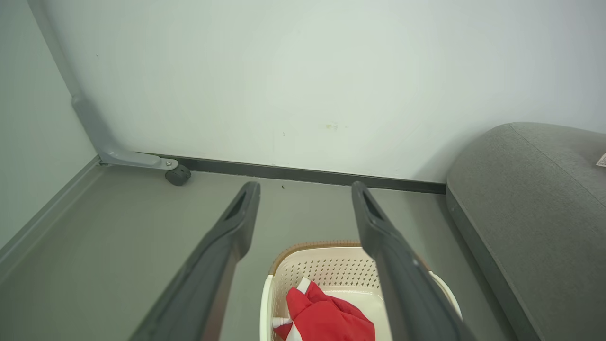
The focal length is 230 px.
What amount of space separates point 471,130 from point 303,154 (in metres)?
0.467

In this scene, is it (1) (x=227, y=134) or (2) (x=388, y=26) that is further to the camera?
(1) (x=227, y=134)

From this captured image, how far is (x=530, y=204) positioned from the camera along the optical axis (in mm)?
431

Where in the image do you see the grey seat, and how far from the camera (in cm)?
(535, 208), 42.0 cm

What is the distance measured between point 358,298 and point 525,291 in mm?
322

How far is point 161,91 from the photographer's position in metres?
0.543

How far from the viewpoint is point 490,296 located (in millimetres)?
540

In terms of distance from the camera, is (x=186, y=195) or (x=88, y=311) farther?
(x=186, y=195)

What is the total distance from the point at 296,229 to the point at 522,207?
0.494 m

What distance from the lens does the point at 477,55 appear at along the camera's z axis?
0.487 meters

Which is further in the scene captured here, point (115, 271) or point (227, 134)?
point (227, 134)

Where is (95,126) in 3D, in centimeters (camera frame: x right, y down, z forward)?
(-52.7, -13.6, 55.2)

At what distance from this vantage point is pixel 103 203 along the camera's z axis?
577 mm

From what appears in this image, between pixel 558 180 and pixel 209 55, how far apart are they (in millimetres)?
738

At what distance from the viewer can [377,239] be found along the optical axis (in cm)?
8.6

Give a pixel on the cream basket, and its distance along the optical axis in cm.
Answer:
[326, 270], 46.8 cm

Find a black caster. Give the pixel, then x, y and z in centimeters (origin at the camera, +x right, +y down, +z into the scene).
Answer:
(177,174), at (-35.2, -1.5, 63.0)

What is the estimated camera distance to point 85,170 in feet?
1.841

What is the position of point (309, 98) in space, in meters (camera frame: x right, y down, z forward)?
(0.012, -0.201, 0.560)

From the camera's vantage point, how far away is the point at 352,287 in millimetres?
503
